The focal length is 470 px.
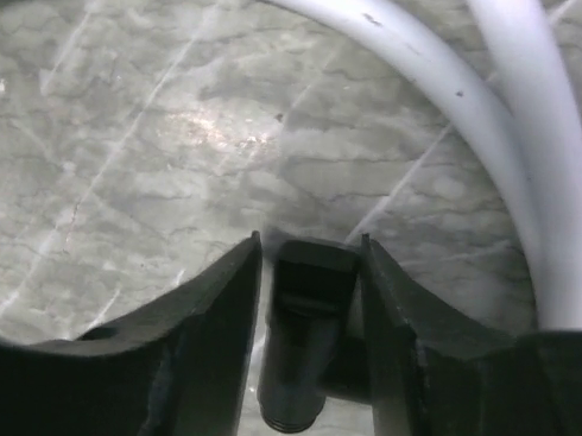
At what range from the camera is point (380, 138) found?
138 mm

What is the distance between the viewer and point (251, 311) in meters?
0.14

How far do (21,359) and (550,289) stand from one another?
0.13 metres

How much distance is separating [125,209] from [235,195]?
3.9 cm

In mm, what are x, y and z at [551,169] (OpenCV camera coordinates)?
(65, -12, 111)

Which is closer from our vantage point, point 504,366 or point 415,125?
point 504,366

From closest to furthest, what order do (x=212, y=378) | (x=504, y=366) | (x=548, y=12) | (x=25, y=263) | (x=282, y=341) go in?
(x=504, y=366) < (x=212, y=378) < (x=548, y=12) < (x=282, y=341) < (x=25, y=263)

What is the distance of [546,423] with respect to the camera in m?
0.03

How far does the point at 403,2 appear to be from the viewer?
0.405 feet

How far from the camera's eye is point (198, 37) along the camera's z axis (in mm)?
137

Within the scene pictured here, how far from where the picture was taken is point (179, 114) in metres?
0.15

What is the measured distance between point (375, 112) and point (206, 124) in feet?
0.17

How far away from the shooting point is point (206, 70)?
0.459 feet

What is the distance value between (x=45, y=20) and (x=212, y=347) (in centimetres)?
11.4

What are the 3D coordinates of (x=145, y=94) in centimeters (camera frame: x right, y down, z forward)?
(-4.5, -3.8, 14.6)

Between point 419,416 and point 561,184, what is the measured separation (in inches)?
3.11

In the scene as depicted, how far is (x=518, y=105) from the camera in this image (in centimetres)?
10.7

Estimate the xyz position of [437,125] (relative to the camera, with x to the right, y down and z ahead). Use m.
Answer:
(0.043, -0.027, 0.134)

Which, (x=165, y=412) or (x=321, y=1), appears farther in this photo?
(x=321, y=1)

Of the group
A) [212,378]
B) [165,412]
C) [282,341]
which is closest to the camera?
[165,412]

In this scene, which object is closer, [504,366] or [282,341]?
[504,366]

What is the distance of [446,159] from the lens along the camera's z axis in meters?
0.14

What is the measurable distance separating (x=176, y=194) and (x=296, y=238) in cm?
4.2
